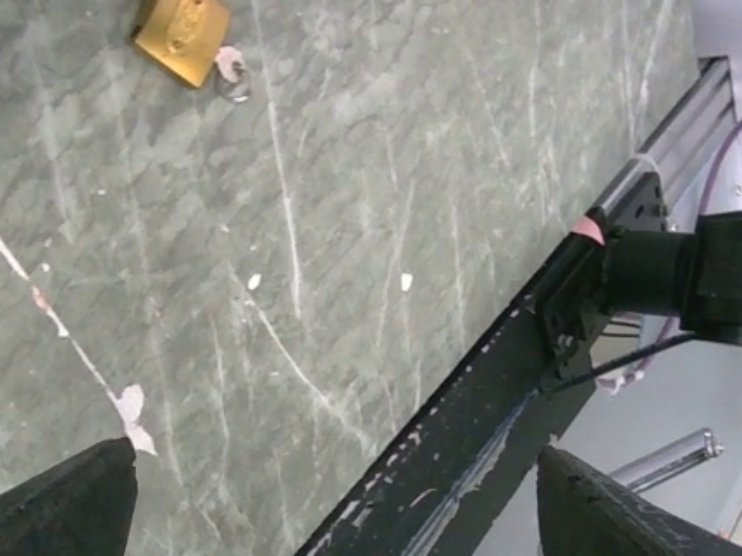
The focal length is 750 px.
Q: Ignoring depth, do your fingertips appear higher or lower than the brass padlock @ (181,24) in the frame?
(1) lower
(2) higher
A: 1
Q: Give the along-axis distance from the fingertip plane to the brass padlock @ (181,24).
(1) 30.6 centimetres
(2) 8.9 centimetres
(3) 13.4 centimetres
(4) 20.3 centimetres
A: 4
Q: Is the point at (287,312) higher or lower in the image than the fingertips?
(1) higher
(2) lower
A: 1
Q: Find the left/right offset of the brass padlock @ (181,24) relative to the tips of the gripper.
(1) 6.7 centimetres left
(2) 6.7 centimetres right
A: 1
